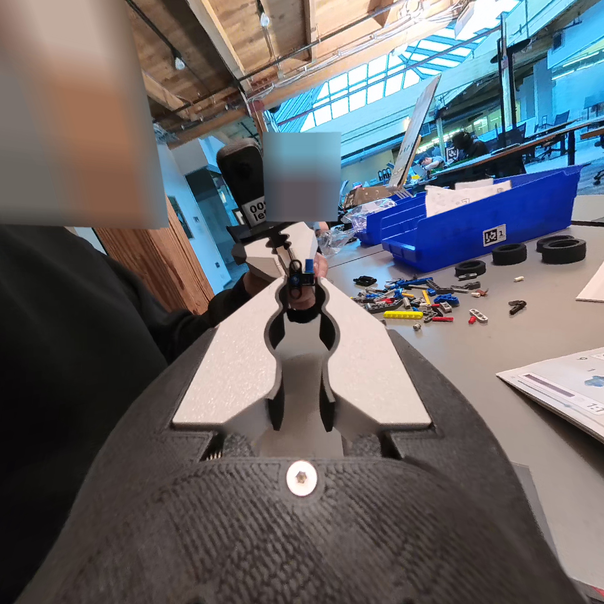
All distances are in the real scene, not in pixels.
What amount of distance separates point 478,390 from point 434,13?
6.168 m

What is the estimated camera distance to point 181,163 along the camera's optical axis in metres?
4.810

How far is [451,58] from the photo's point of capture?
4.917 meters

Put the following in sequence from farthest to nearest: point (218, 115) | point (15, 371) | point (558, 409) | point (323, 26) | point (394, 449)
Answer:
point (218, 115) → point (323, 26) → point (15, 371) → point (558, 409) → point (394, 449)

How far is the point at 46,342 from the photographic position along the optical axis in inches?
8.52

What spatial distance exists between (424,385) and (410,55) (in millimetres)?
7217

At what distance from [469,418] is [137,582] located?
0.074m

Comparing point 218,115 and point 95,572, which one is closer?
point 95,572

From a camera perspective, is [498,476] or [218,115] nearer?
[498,476]

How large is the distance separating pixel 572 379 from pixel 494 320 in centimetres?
11.7

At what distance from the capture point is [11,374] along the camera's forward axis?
0.620ft

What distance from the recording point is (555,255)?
0.357 meters

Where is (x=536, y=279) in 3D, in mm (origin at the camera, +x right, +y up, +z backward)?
(317, 31, -342)

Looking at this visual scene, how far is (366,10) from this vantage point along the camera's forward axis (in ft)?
12.955

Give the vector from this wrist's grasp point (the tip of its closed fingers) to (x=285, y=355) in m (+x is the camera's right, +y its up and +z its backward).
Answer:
(-0.025, -0.094, -0.225)

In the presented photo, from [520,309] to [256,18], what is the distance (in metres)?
4.950

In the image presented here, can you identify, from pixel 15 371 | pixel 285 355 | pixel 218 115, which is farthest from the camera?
pixel 218 115

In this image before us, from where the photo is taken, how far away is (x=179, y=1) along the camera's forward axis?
277.3cm

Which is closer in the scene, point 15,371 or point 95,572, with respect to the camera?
point 95,572

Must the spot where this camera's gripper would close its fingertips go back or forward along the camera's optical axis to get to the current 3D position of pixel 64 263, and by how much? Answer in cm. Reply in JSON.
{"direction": "forward", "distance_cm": 12.2}

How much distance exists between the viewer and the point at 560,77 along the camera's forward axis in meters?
4.501

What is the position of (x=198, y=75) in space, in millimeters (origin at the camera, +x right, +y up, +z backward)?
(-1613, 3511, -3931)

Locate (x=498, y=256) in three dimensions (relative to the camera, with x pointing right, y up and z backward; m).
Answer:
(0.320, 0.074, -0.414)

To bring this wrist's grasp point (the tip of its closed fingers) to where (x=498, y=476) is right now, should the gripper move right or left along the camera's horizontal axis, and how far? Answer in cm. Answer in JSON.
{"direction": "right", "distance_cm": 4.2}

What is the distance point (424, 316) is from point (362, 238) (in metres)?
0.632

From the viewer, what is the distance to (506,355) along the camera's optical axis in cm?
23.7

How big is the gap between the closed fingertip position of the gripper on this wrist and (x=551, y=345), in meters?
0.247
